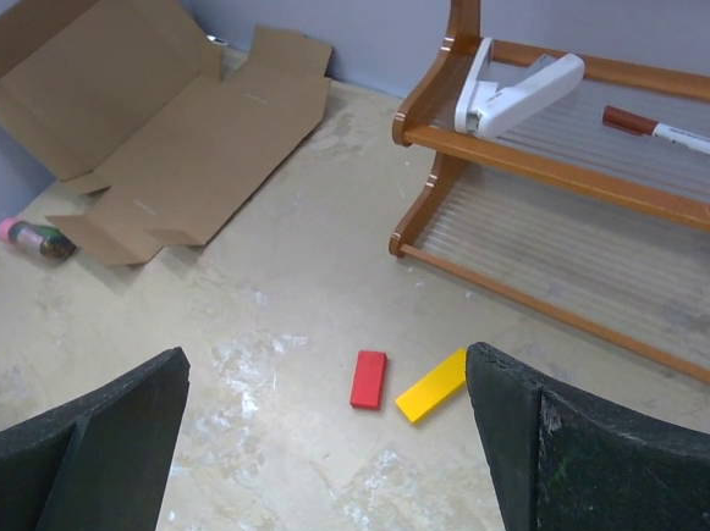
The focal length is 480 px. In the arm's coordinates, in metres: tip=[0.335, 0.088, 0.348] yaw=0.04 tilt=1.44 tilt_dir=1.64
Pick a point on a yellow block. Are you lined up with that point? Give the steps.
Yellow block: at (442, 383)
Spot straight below the gripper: (421, 505)
Error right in the image ≈ 0.033 m
Error up in the image ≈ 0.106 m
Image right, in the arm's axes = (cos(yaw), sin(yaw)) = (cos(0.04), sin(0.04)) = (0.999, 0.040)
Image up, in the arm's axes = (-sin(yaw), cos(yaw)) = (-0.040, 0.999)
Move = error right · image right + error up · image up = 0.033 · (0.999, 0.040) + 0.106 · (-0.040, 0.999) = (0.029, 0.107) m
Goal = tip + move = (0.335, 0.088) + (0.029, 0.107) = (0.364, 0.195) m
Distance to move = √(0.029² + 0.107²) = 0.111 m
Lined up (within 0.02 m)? 0.111 ≥ 0.02, so no
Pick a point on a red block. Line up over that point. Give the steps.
Red block: at (372, 363)
Spot straight below the gripper: (421, 505)
Error right in the image ≈ -0.035 m
Error up in the image ≈ 0.135 m
Image right, in the arm's axes = (cos(yaw), sin(yaw)) = (cos(0.04), sin(0.04)) = (0.999, 0.040)
Image up, in the arm's axes = (-sin(yaw), cos(yaw)) = (-0.040, 0.999)
Move = error right · image right + error up · image up = -0.035 · (0.999, 0.040) + 0.135 · (-0.040, 0.999) = (-0.040, 0.133) m
Goal = tip + move = (0.335, 0.088) + (-0.040, 0.133) = (0.295, 0.221) m
Distance to move = √((-0.040)² + 0.133²) = 0.139 m
Lined up before the move (within 0.02 m)? 0.139 ≥ 0.02, so no
